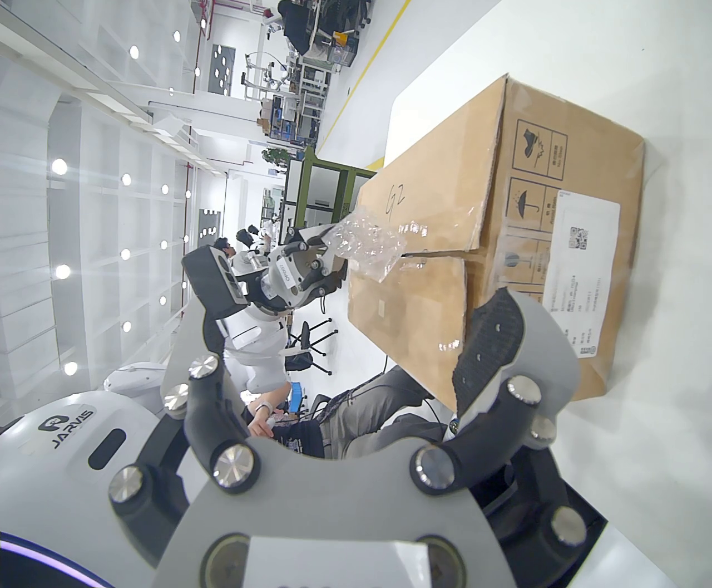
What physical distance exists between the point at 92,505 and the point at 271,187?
661.9cm

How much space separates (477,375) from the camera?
0.08 metres

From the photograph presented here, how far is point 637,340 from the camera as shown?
0.21 metres

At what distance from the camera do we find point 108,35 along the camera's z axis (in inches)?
147.12

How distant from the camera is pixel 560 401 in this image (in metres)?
0.07

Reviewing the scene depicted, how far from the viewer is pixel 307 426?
3.662 ft

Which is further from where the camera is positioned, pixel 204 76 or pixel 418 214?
pixel 204 76

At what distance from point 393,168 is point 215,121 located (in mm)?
6990

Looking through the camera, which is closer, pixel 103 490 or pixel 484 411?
pixel 484 411

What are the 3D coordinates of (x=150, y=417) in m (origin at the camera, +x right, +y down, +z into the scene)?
(-0.347, 0.234, 0.435)

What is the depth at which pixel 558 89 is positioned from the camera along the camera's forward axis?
0.960 ft

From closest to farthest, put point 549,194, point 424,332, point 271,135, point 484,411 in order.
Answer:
point 484,411 < point 549,194 < point 424,332 < point 271,135

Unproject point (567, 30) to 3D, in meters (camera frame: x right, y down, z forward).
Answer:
(0.259, -0.301, 0.279)

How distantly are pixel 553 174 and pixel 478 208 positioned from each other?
63 millimetres

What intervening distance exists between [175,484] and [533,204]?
239 millimetres

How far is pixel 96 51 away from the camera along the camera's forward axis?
3624mm

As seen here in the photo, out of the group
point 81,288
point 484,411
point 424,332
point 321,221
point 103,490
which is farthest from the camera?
point 81,288

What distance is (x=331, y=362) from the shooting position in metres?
3.58

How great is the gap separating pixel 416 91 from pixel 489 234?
65.6 centimetres

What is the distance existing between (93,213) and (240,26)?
4999 millimetres

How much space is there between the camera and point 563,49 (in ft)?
0.94

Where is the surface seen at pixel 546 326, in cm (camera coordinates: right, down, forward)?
(5.8, 1.3, 7.6)

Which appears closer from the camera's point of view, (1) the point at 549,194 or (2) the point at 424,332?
(1) the point at 549,194
